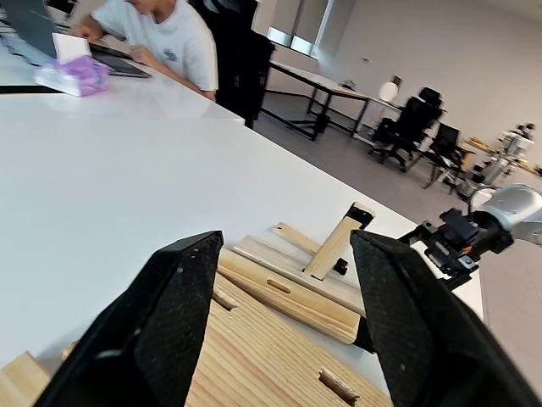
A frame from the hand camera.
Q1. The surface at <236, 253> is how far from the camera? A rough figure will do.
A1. Approx. 31 cm.

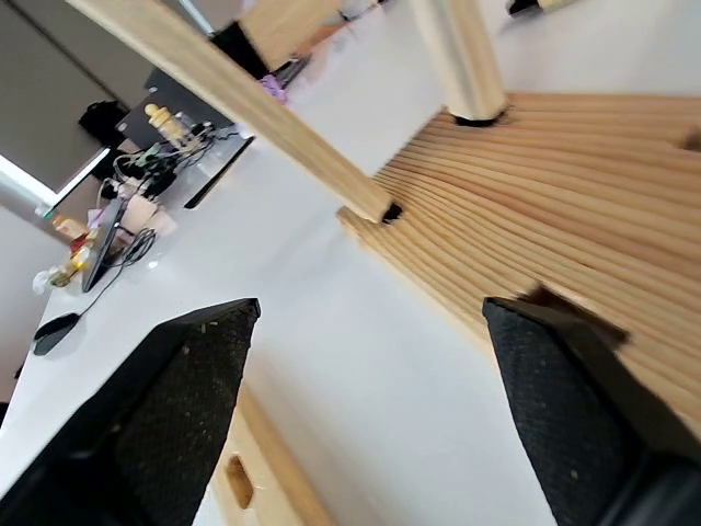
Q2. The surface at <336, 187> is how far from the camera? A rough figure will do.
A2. Approx. 19 cm.

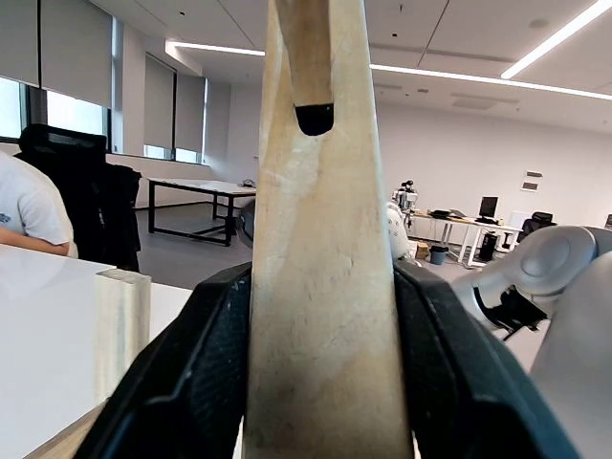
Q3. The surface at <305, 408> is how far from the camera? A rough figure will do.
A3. Approx. 7 cm.

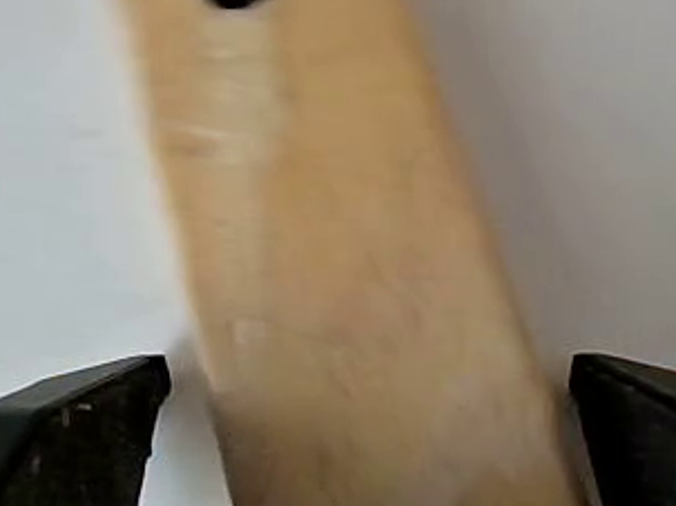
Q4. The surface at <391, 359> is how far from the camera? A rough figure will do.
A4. Approx. 8 cm.

